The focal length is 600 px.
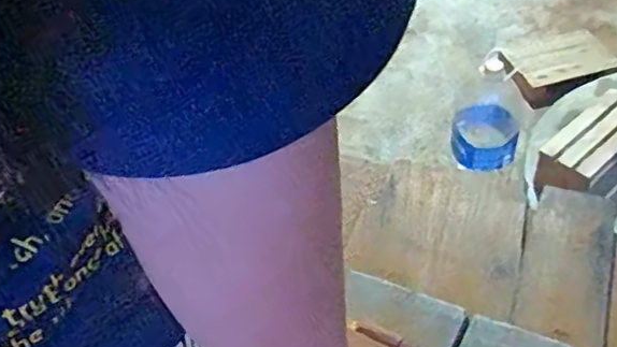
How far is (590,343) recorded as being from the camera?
506 mm

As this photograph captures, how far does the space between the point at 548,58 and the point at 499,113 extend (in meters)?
0.620

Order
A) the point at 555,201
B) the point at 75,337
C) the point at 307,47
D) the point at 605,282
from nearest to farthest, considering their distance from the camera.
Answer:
the point at 307,47 < the point at 75,337 < the point at 605,282 < the point at 555,201

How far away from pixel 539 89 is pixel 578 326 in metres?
1.347

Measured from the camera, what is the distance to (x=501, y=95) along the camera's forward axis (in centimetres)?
143.3

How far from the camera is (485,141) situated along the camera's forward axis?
1437 mm

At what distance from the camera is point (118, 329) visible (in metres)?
0.414

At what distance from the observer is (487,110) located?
4.737 ft

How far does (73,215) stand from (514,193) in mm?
461

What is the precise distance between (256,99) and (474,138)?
128.9cm

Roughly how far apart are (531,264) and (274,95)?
0.435 meters

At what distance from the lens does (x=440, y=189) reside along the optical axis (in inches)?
24.81

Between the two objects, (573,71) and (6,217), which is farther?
(573,71)

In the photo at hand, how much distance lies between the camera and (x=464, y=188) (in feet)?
2.066

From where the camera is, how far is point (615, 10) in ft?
7.001

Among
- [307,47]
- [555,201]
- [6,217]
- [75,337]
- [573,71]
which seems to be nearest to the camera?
[307,47]

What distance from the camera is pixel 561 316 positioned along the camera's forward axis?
530 millimetres

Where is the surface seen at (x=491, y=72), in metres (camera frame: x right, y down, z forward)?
(0.400, -0.220, 1.288)

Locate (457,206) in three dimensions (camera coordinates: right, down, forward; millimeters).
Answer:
(155, 35, 619)

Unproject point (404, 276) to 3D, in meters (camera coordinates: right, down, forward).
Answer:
(0.093, 0.099, 0.577)

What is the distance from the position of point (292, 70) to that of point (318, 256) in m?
0.071

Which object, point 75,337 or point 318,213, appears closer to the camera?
point 318,213

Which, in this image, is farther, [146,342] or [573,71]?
[573,71]
